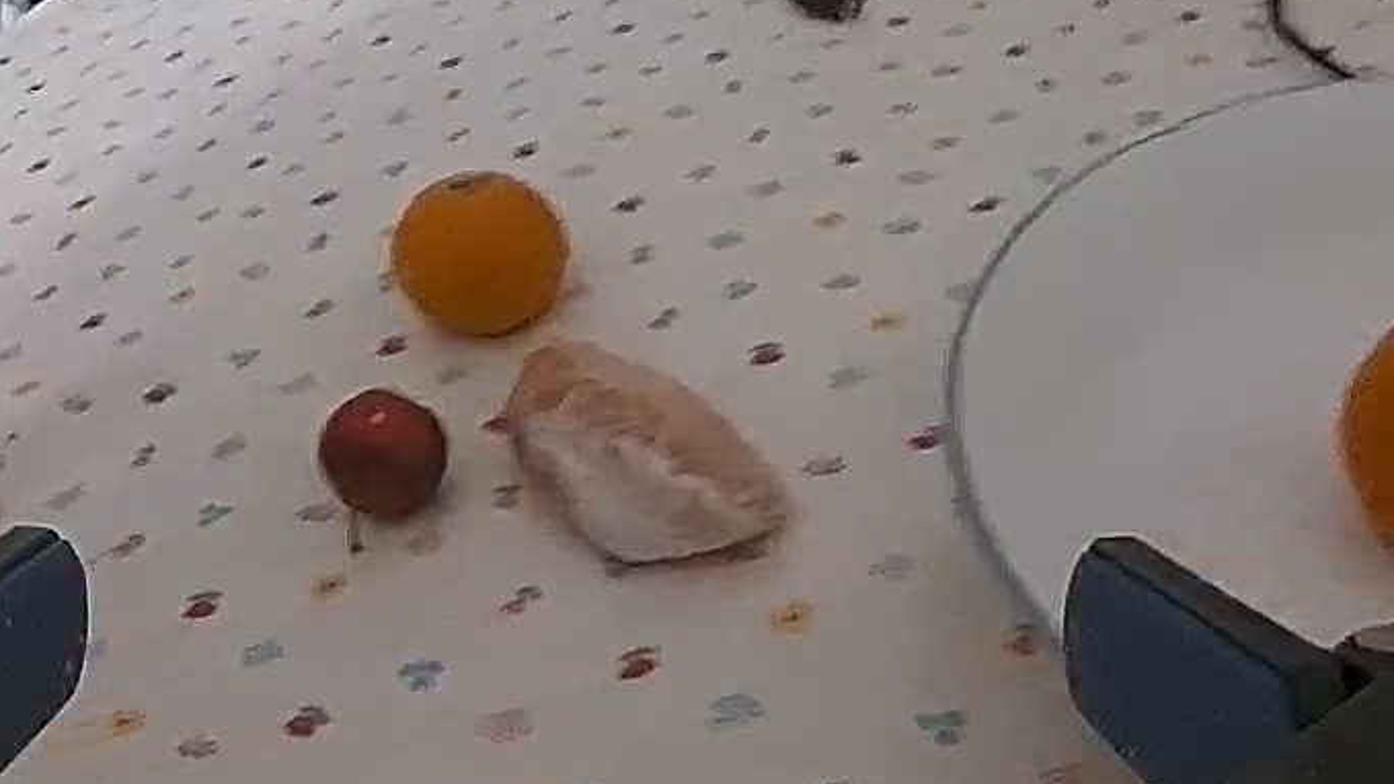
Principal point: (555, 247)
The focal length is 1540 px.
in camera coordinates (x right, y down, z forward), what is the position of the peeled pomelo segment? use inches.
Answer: [0.6, 1.9, 10.5]
